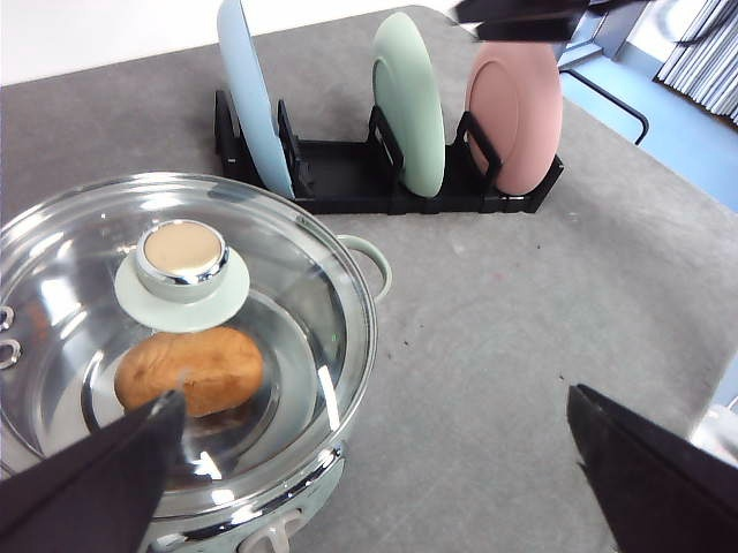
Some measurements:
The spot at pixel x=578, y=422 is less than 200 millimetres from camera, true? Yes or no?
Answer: yes
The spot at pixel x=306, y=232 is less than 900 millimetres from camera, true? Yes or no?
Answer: yes
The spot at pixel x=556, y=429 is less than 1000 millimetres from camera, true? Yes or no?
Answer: yes
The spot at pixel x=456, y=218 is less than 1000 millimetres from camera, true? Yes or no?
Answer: yes
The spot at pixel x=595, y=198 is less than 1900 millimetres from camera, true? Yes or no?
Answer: yes
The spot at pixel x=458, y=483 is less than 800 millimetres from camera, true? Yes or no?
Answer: yes
